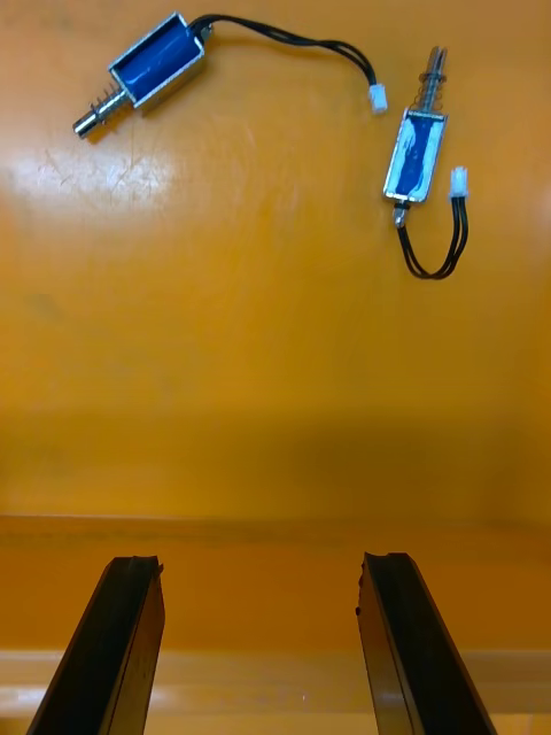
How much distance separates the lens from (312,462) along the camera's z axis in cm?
20.7

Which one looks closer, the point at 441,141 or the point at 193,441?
the point at 441,141

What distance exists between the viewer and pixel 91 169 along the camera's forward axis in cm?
17.0

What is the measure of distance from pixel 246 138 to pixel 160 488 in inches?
6.06

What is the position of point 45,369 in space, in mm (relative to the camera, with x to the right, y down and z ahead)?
(-93, 5, 191)

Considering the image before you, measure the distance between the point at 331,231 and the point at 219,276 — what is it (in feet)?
0.16

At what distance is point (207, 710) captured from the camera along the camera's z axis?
0.16 metres

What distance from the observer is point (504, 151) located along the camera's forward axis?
0.571ft

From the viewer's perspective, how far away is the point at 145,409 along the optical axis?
0.646 ft

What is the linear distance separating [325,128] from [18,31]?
114 mm

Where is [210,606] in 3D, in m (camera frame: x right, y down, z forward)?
(-0.021, 0.095, 0.171)

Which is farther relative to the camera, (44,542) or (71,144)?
(44,542)

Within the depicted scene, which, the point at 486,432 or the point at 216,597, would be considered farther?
the point at 486,432

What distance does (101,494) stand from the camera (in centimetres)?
20.8

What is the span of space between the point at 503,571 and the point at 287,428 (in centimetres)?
11.2

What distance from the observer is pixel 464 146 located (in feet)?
0.57

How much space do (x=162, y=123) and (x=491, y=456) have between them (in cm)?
20.1

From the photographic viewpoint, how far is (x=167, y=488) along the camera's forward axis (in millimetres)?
208

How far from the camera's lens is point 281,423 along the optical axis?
20.1 cm

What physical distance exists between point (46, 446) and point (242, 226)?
129 millimetres

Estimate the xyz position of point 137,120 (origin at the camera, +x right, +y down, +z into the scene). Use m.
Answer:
(-0.047, -0.088, 0.166)
